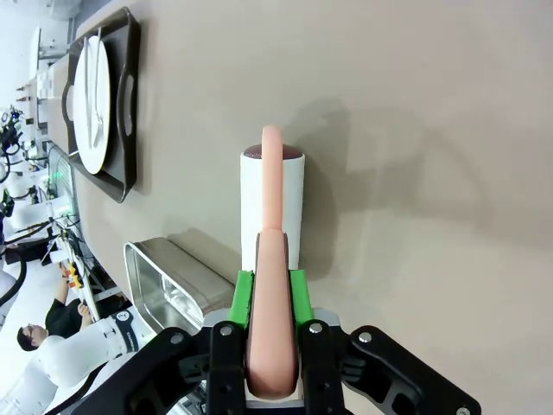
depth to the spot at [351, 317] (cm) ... 23.3
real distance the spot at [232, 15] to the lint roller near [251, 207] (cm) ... 18.1
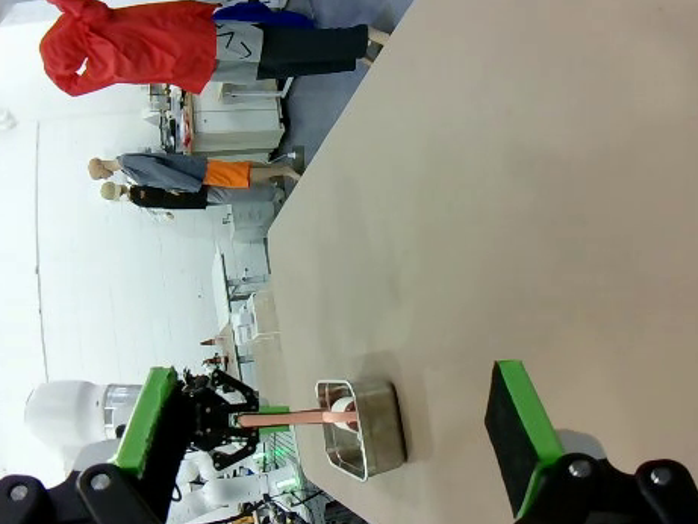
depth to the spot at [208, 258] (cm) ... 554.7
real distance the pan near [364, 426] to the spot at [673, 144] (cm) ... 46.9
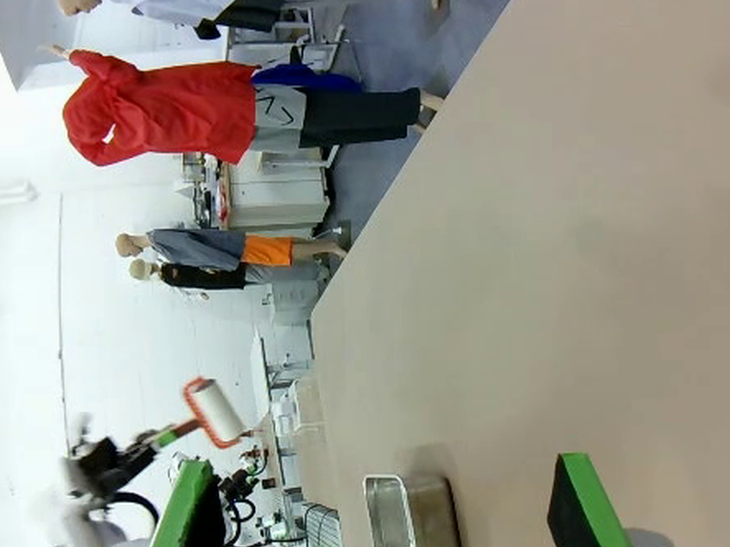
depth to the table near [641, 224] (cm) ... 32.9
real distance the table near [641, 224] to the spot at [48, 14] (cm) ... 546.5
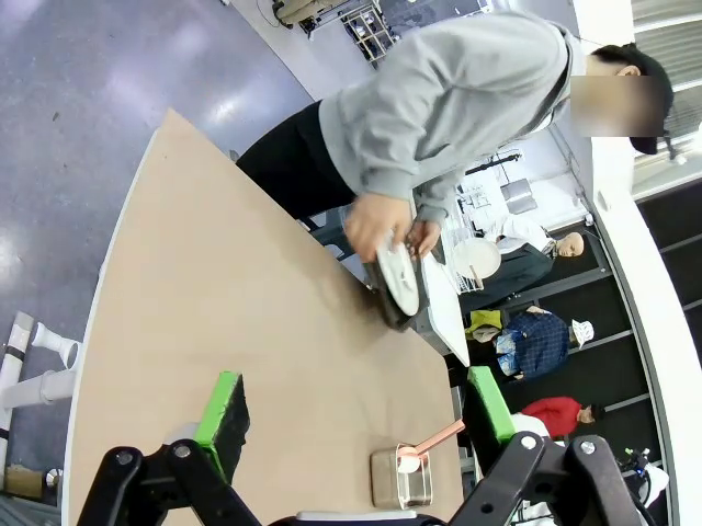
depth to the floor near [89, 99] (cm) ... 118.2
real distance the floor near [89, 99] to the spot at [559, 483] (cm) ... 166.7
